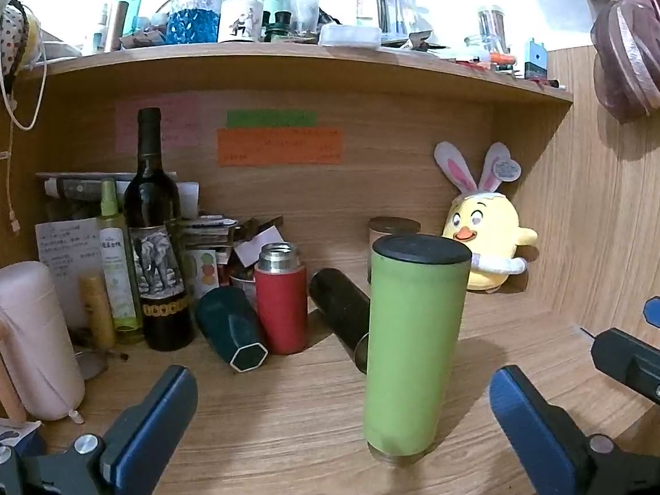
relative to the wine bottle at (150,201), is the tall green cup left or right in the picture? right
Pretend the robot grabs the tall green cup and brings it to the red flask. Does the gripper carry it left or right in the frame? left
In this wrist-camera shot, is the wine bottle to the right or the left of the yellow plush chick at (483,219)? left
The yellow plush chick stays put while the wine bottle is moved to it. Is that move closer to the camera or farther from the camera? farther
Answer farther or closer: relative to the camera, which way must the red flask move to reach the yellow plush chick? farther
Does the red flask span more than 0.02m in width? yes
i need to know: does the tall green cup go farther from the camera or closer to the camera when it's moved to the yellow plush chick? farther
